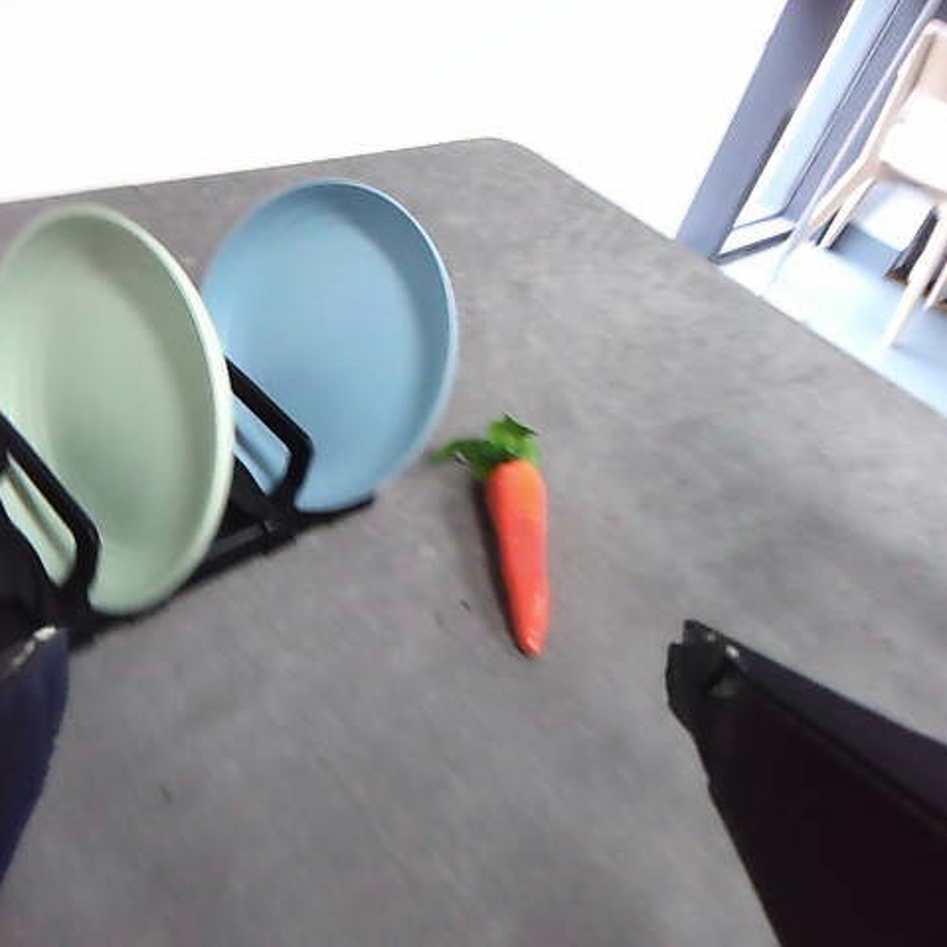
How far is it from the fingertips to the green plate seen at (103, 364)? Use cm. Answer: approximately 39 cm
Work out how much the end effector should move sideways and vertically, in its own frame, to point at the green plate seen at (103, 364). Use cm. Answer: 15 cm left / 4 cm down
